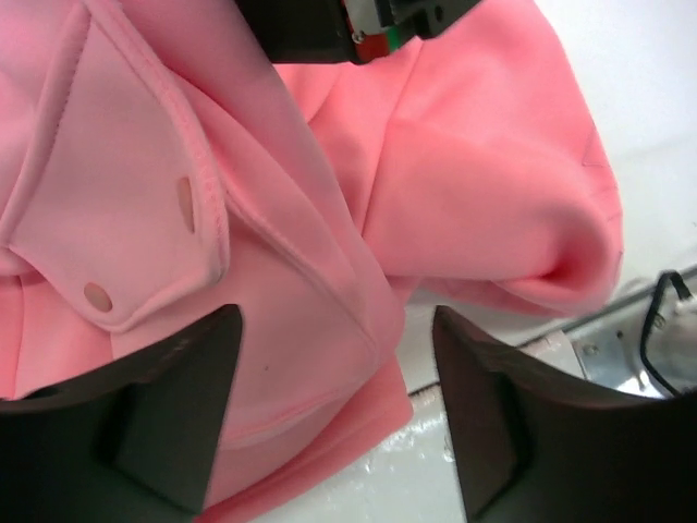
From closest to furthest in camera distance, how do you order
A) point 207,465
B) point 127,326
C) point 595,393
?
point 595,393 < point 207,465 < point 127,326

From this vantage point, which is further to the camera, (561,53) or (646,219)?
(646,219)

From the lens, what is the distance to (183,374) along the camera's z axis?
101mm

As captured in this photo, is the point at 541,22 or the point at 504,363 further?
the point at 541,22

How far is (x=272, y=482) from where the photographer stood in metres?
0.267

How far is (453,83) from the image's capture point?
284 millimetres

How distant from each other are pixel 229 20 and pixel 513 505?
0.143 meters

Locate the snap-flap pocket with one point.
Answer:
[121, 218]

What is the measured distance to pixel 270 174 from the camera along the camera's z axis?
151 mm

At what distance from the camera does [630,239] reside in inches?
14.19

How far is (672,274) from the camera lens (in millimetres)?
352

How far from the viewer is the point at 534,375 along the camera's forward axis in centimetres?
8.2

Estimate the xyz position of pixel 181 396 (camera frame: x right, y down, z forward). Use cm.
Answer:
(-4.0, 3.0, 10.0)

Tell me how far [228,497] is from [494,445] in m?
0.223

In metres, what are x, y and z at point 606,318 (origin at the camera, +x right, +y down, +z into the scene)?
(0.207, 0.042, 0.342)

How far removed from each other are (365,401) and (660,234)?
297 mm

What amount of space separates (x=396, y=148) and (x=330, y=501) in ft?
0.790

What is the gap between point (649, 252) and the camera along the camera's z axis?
363 millimetres
